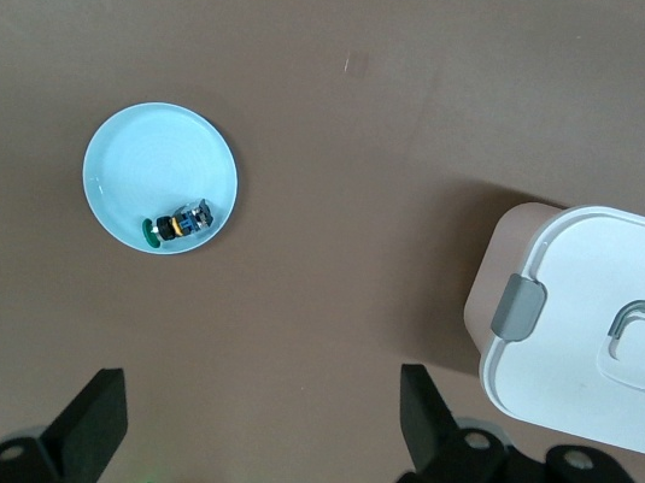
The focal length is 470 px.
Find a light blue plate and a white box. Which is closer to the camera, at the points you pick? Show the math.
Light blue plate: pixel (146, 165), depth: about 57.3 cm
White box: pixel (593, 337), depth: about 45.2 cm
Compare the depths: 45.2 < 57.3
Answer: white box
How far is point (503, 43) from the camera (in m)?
0.547
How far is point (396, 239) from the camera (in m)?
0.596
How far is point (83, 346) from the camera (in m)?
0.624
